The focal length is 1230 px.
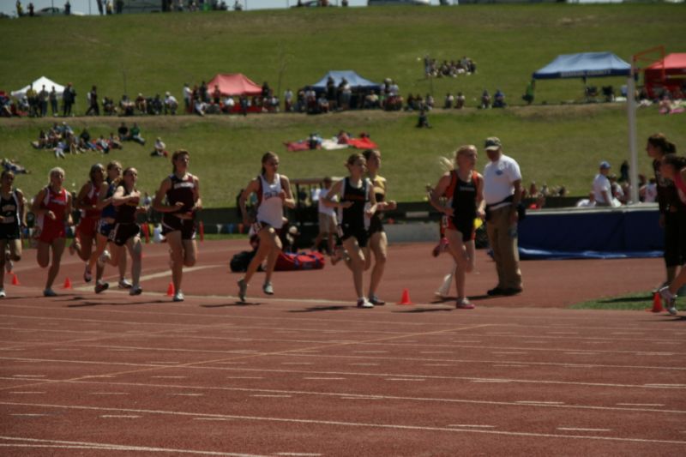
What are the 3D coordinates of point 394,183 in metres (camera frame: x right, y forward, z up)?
(2.38, 56.34, 2.04)

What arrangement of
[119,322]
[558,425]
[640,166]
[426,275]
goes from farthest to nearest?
[640,166] > [426,275] > [119,322] > [558,425]

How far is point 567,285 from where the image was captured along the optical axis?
1827cm

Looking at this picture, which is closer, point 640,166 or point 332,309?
point 332,309

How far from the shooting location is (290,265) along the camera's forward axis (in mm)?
24547

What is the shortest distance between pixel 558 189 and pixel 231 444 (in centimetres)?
4451

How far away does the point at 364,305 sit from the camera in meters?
15.9

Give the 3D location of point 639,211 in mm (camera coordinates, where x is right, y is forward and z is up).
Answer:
(5613, 23312, 325)

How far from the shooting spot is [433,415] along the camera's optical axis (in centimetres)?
732

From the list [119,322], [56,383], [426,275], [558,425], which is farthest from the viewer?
[426,275]

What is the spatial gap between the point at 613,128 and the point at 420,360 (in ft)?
187

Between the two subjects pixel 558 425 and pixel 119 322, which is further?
pixel 119 322

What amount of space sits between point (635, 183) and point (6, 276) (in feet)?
44.8

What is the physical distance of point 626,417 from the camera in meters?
7.12

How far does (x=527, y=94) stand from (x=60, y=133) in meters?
27.5

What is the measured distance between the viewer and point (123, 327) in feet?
45.2

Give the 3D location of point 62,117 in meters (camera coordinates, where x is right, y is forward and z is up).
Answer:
(-14.54, 63.72, 5.73)

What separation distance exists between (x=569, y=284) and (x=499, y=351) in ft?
26.5

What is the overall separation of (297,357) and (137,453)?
4.30 metres

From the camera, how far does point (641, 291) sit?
16641 millimetres

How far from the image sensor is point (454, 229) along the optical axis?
610 inches

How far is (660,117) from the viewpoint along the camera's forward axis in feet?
213

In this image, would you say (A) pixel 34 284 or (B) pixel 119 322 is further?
(A) pixel 34 284
